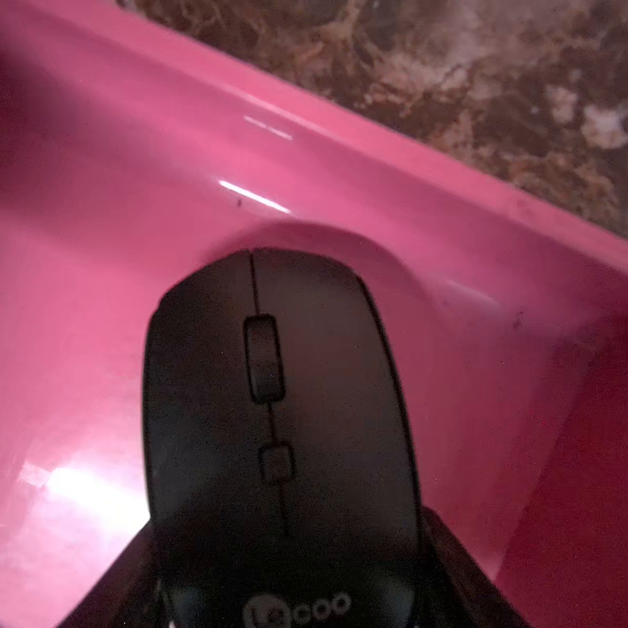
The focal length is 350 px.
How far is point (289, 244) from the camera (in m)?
0.097
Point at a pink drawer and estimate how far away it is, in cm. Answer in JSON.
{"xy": [10, 336], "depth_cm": 9.6}
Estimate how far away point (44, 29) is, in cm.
6.5
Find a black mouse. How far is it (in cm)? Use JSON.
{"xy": [270, 381], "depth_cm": 7.2}
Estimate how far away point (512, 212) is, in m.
0.066
